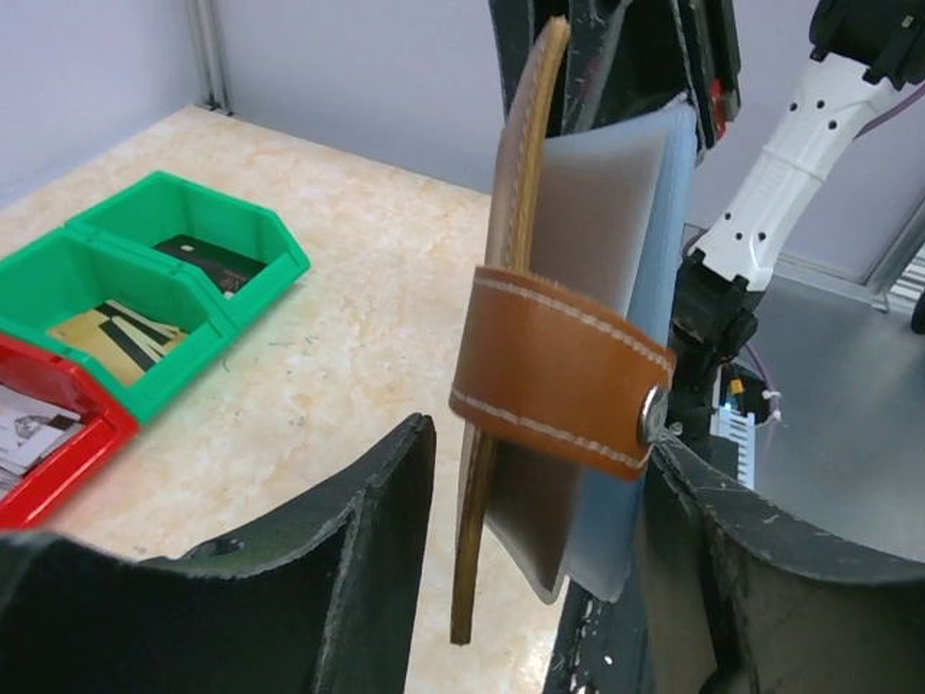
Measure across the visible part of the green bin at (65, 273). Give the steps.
Actual span ≈ 18.7 cm
Edge pixels: (11, 254), (205, 367)
Apparent span = √((205 − 11)² + (367 − 254)²) = 225 px
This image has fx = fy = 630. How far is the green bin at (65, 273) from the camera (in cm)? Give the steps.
Distance from the camera = focal length × actual span ÷ apparent span = 630 × 18.7 ÷ 225 = 52.4 cm
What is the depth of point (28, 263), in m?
0.536
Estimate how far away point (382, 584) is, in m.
0.094
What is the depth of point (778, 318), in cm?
78.1
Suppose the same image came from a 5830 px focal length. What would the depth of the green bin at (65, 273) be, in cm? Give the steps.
Distance from the camera = focal length × actual span ÷ apparent span = 5830 × 18.7 ÷ 225 = 484.5 cm
